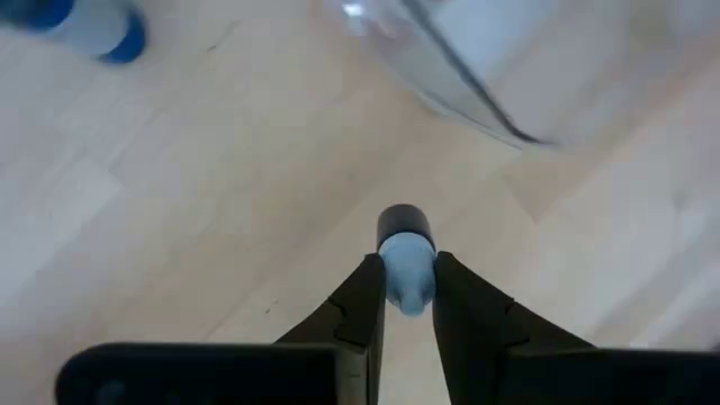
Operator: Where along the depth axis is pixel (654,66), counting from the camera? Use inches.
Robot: 8.8
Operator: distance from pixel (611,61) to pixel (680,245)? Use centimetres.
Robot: 14.0
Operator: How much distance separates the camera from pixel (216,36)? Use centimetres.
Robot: 18.8
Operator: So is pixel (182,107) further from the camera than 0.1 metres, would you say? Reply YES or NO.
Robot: YES.
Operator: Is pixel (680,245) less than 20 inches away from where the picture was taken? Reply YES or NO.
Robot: YES.
